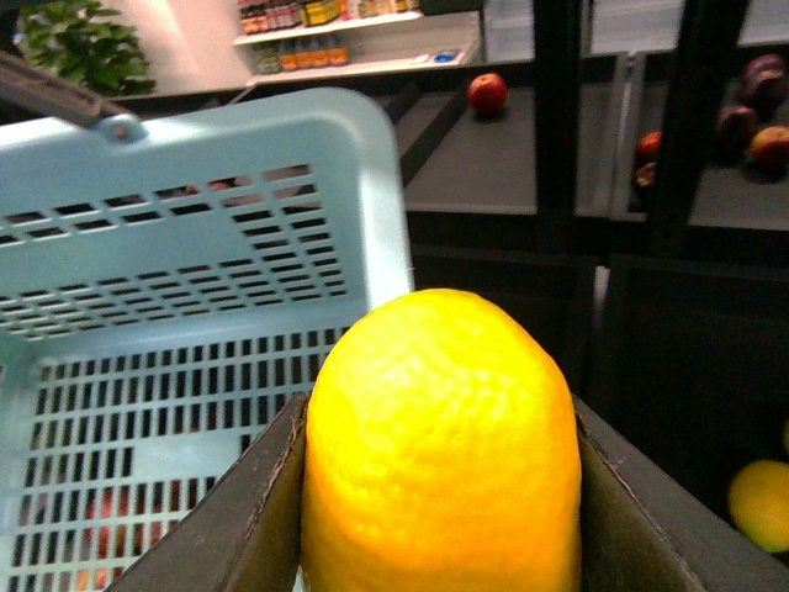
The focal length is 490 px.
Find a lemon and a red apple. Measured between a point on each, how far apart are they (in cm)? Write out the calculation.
Lemon: at (440, 406), depth ~ 7.2 cm
Red apple: at (487, 91), depth ~ 125.3 cm
Gap in the image plane ~ 60.0 cm
Depth gap = 125.3 - 7.2 = 118.1 cm
Straight-line distance = sqrt(gap in the image plane**2 + depth gap**2) = sqrt(60.0**2 + 118.1**2) = 132.5 cm
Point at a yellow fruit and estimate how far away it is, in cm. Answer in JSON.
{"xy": [760, 505], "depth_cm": 46.6}
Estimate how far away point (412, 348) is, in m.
0.08
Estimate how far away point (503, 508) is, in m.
0.07
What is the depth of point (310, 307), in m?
0.38
